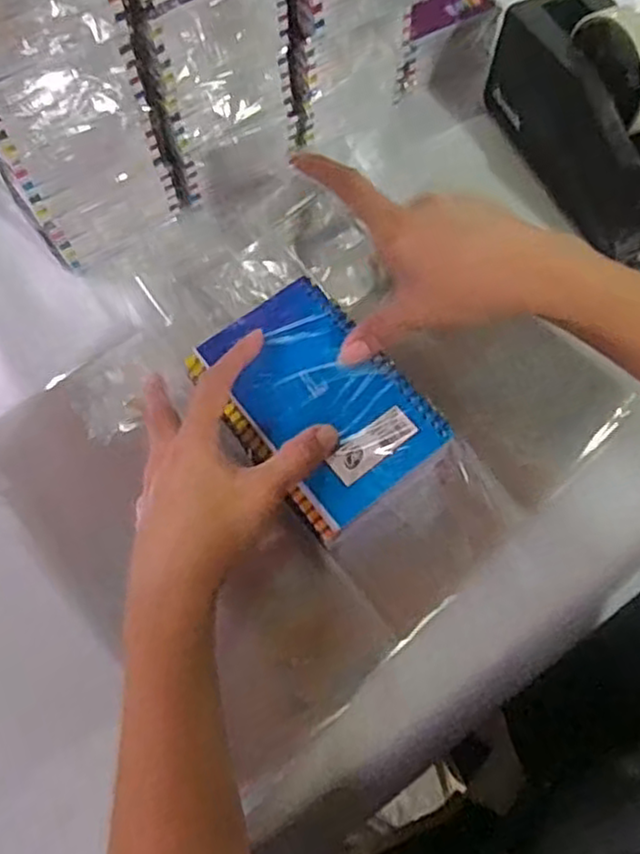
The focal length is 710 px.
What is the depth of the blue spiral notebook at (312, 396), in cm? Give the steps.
Opposite edges: (237, 319), (388, 496)
Real size ≈ 13.0 cm
Apparent size = sqrt((388 - 237)^2 + (496 - 319)^2) = 233 px
Depth = focal length * real size / apparent size = 710 * 13.0 / 233 = 39.6 cm
